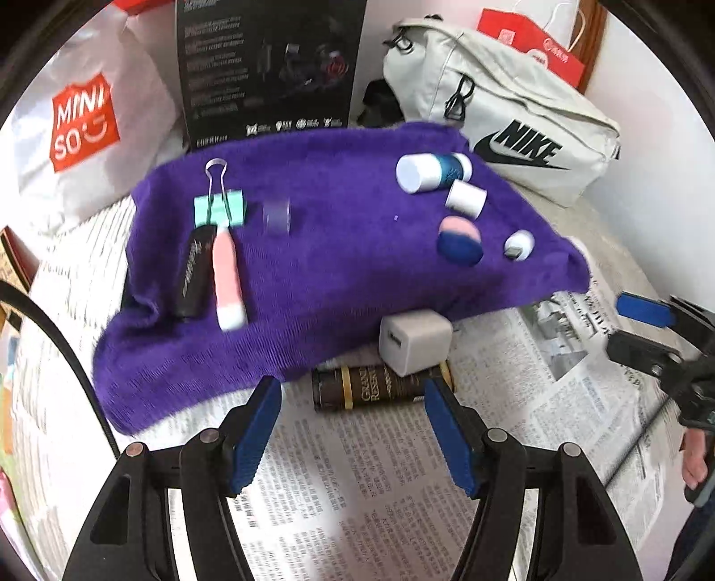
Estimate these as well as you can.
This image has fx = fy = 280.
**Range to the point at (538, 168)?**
26.8 centimeters

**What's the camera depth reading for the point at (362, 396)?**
13.4 centimeters

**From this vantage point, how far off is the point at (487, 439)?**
7.0 centimeters

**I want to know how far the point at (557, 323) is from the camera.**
18.6 centimeters

